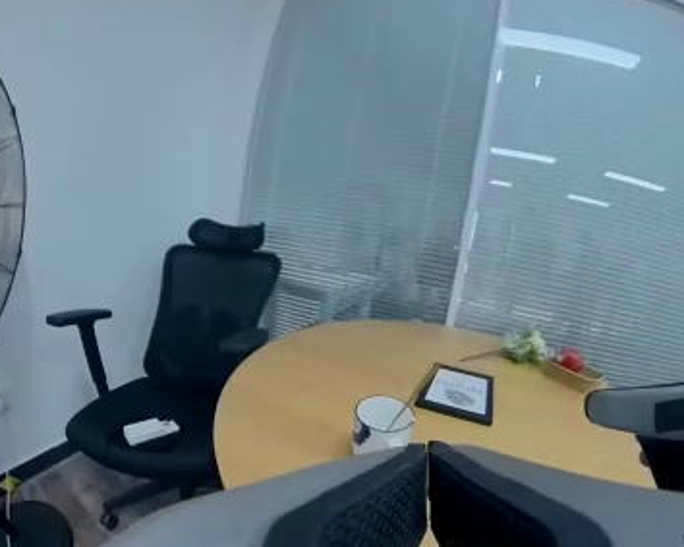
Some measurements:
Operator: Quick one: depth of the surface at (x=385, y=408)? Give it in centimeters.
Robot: Its depth is about 36.4 cm.
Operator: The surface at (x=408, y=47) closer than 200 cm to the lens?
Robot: yes
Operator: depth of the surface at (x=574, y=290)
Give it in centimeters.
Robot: The depth is 82.4 cm.
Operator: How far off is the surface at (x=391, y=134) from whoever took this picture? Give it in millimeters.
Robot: It's about 1100 mm away.
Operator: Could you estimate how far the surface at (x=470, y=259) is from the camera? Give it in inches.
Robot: The camera is 38.9 in from the surface at (x=470, y=259).
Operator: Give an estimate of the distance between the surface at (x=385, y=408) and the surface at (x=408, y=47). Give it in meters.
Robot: They're about 1.314 m apart.
